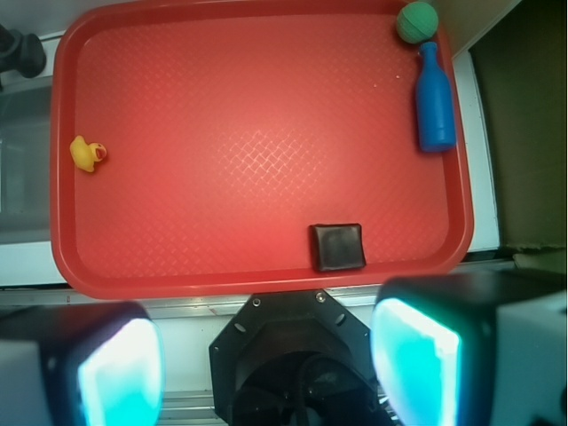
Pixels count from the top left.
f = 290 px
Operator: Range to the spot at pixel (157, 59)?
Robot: 298 mm
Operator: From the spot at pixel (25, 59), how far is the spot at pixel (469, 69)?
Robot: 483 mm
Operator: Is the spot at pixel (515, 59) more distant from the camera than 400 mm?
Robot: Nope
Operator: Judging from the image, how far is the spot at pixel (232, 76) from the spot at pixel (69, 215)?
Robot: 216 mm
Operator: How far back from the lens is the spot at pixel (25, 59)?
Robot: 276 mm
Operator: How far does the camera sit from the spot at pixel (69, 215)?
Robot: 281 mm
